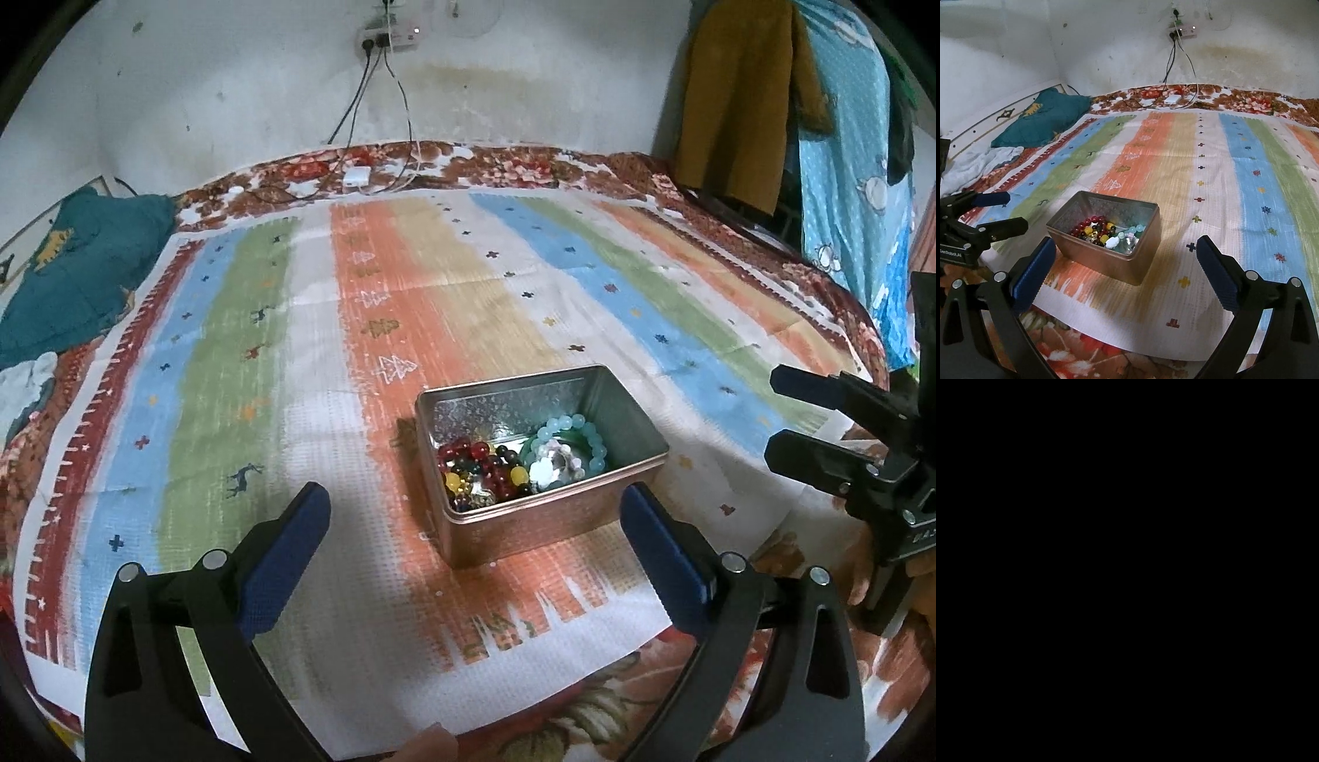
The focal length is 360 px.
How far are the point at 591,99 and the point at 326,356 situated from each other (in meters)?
1.313

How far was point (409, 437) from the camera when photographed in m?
0.275

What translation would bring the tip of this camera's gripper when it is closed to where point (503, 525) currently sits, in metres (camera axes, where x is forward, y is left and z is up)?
(0.043, -0.015, -0.035)

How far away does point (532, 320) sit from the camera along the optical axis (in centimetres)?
40.8

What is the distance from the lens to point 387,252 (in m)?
0.512

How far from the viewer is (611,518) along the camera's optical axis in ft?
0.733

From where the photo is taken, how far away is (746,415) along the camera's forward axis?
12.12 inches

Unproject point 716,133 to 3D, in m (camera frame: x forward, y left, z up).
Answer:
(0.829, -0.876, 0.920)

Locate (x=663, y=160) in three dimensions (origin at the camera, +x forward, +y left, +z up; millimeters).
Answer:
(1046, -732, 876)

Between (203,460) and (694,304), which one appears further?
(694,304)

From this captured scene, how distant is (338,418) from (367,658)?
18.6 centimetres

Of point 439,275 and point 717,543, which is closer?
point 717,543

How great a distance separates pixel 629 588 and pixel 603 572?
21 mm

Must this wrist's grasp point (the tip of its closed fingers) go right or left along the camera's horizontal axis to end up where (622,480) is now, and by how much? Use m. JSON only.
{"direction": "right", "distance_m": 0.083}

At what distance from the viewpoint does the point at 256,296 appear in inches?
16.20

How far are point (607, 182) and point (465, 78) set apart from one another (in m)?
0.569

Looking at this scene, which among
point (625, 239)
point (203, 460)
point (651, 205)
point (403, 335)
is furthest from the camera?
point (651, 205)

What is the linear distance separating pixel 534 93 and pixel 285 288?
107.4 cm

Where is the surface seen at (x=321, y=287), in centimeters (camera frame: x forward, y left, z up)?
(43.0, 20.0, 13.2)

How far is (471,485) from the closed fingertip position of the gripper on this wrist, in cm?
12.1

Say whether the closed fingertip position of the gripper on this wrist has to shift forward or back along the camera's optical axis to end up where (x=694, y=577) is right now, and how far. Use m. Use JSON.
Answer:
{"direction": "back", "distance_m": 0.070}

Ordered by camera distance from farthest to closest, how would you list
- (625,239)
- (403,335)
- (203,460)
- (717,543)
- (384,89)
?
(384,89), (625,239), (403,335), (203,460), (717,543)

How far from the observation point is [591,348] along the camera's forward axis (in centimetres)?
37.6

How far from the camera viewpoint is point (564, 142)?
1062 mm

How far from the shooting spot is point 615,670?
0.488ft

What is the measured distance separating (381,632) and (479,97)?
127.3 cm

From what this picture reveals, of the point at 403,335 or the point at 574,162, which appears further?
the point at 574,162
